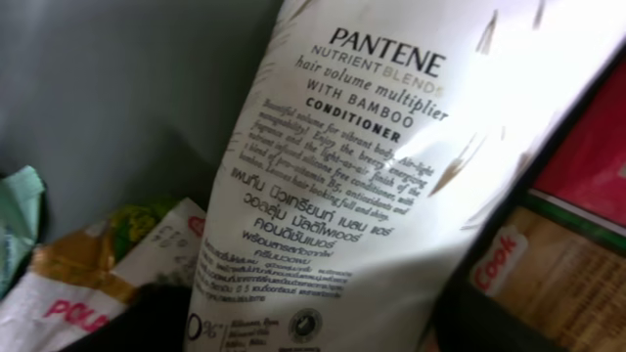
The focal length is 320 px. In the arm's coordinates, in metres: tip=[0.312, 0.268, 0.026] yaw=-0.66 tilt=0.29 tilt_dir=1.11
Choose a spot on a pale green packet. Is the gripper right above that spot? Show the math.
Pale green packet: pixel (22, 189)
Where the gripper would land: (311, 289)
Offset right in the image ≈ -0.093 m
Offset up in the image ≈ 0.028 m
Image right, in the arm's axes = (cos(yaw), sin(yaw)) = (cos(-0.66), sin(-0.66)) = (0.790, -0.613)
Image up, in the arm's axes = (-sin(yaw), cos(yaw)) = (0.613, 0.790)
Move = offset right · image right + offset up · image up = -0.093 · (0.790, -0.613) + 0.028 · (0.613, 0.790) = (-0.056, 0.079) m
New position = tip + move = (0.312, 0.268) + (-0.056, 0.079) = (0.256, 0.347) m
Length of the move = √((-0.056)² + 0.079²) = 0.097 m
Lined up (within 0.02 m)? 0.097 ≥ 0.02, so no
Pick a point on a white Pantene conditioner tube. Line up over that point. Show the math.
White Pantene conditioner tube: pixel (398, 117)
Where the gripper would land: (311, 289)
Offset right in the image ≈ 0.018 m
Offset up in the image ≈ 0.051 m
Image right, in the arm's axes = (cos(yaw), sin(yaw)) = (cos(-0.66), sin(-0.66)) = (0.790, -0.613)
Image up, in the arm's axes = (-sin(yaw), cos(yaw)) = (0.613, 0.790)
Move = offset right · image right + offset up · image up = 0.018 · (0.790, -0.613) + 0.051 · (0.613, 0.790) = (0.045, 0.029) m
New position = tip + move = (0.312, 0.268) + (0.045, 0.029) = (0.357, 0.297) m
Length of the move = √(0.045² + 0.029²) = 0.054 m
Lined up to begin with (within 0.02 m)? 0.054 ≥ 0.02, so no
